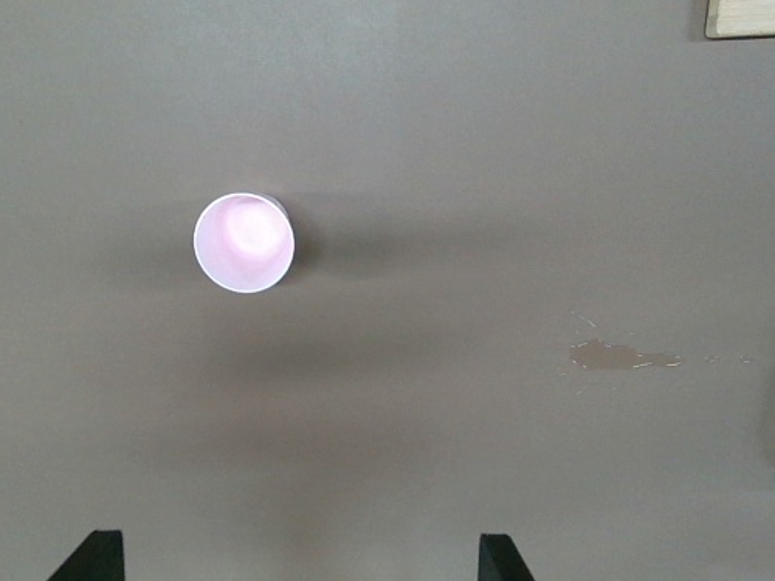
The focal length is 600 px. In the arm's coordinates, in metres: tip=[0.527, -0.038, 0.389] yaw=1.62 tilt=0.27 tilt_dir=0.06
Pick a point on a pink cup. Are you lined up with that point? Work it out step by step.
Pink cup: pixel (242, 236)
Spot straight below the gripper: (328, 232)
Gap right in the image ≈ -0.075 m
Gap up in the image ≈ 0.000 m
Image right, in the arm's axes = (cos(yaw), sin(yaw)) = (cos(1.62), sin(1.62)) = (-0.049, 0.999)
Image up, in the arm's axes = (-sin(yaw), cos(yaw)) = (-0.999, -0.049)
Move = gap right × image right + gap up × image up = -0.075 × (-0.049, 0.999) + 0.000 × (-0.999, -0.049) = (0.004, -0.075) m
Target = tip + move = (0.527, -0.038) + (0.004, -0.075) = (0.531, -0.113) m
Distance to move = √(0.004² + (-0.075)²) = 0.075 m
Lined up (within 0.02 m)? 0.075 ≥ 0.02, so no
